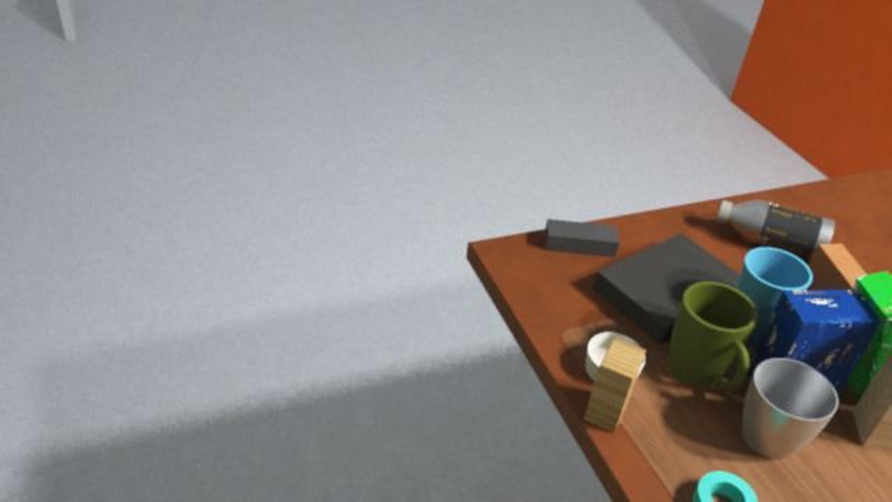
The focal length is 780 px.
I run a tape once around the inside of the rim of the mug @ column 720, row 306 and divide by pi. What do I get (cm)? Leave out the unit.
6.7
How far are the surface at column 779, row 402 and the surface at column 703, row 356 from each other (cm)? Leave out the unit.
9.0
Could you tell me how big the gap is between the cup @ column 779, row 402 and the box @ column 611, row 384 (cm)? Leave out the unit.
10.5
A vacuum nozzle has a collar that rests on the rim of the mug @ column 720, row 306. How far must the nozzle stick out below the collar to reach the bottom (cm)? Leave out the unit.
8.2
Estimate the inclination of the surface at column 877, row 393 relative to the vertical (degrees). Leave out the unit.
0
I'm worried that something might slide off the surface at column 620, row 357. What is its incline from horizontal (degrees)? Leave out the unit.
0
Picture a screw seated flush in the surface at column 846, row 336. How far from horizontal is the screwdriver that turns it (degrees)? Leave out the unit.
0
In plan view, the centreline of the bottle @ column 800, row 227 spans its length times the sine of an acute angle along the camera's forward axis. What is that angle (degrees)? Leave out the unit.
23
